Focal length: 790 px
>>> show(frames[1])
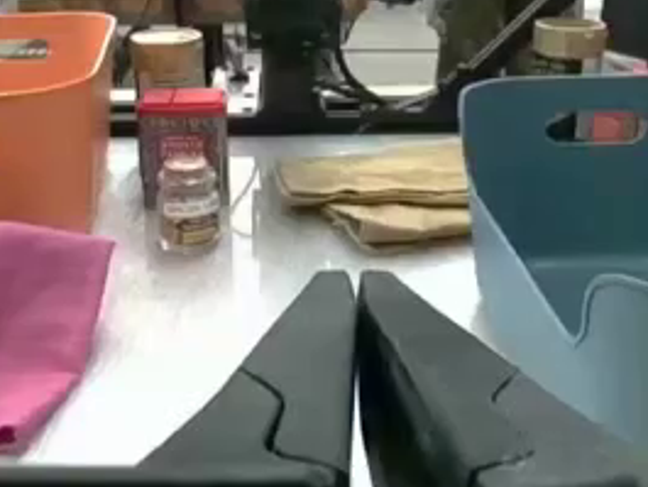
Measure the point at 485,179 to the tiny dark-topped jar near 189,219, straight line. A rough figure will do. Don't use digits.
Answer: Nineteen centimetres.
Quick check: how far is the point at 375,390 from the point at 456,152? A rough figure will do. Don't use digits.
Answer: Fifty-nine centimetres.
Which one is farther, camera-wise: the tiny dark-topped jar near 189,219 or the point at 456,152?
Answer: The point at 456,152.
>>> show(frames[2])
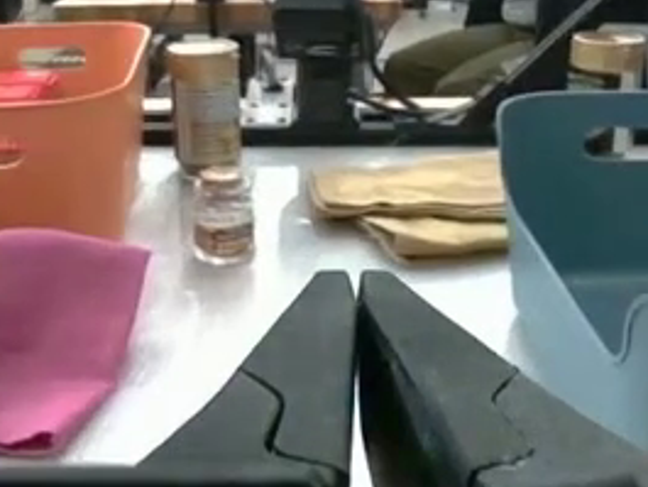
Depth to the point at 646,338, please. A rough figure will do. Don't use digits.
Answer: Twenty-six centimetres.
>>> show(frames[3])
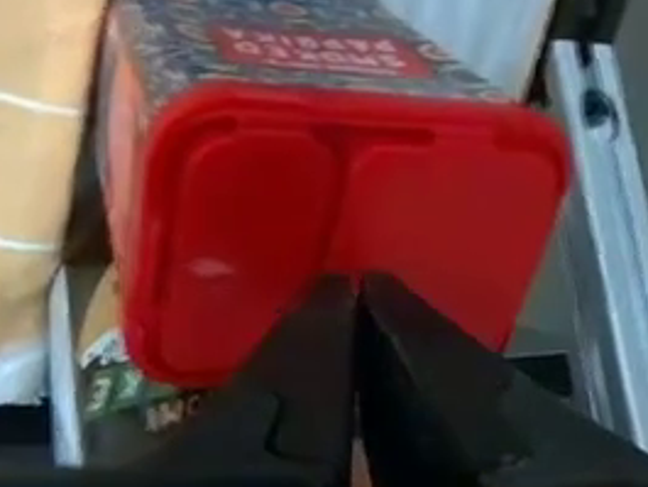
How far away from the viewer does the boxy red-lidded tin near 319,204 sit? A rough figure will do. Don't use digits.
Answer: Eleven centimetres.
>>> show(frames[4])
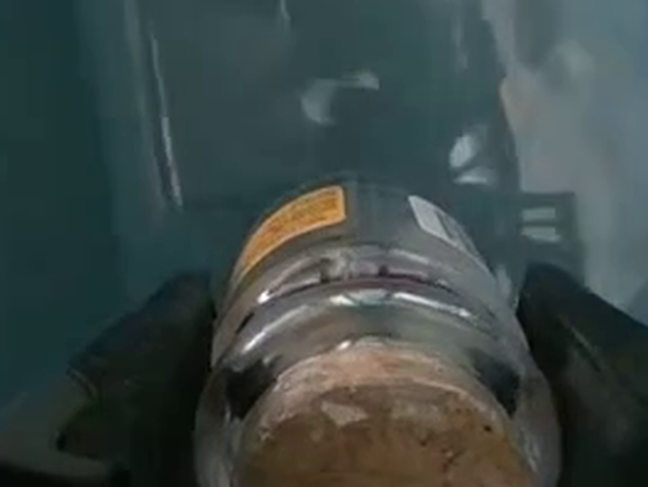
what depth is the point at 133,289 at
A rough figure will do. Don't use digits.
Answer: Eighteen centimetres.
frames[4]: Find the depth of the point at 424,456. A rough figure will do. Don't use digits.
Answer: Eight centimetres.
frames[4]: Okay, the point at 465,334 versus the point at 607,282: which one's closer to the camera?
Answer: The point at 465,334.
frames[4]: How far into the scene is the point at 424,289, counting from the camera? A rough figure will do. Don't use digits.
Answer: Nine centimetres.
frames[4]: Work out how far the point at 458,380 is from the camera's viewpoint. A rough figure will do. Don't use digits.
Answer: Eight centimetres.
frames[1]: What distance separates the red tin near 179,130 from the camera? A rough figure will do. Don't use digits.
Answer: Fifty-one centimetres.
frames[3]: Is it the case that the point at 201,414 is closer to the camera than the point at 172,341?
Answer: Yes.
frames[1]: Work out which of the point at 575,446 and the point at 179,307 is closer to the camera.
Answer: The point at 575,446.
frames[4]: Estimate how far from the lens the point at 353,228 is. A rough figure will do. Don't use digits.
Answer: Ten centimetres.
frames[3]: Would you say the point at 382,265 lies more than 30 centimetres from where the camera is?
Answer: No.
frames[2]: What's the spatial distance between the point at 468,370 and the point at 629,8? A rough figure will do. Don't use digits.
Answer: Seventy-four centimetres.
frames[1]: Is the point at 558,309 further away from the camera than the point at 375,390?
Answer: Yes.
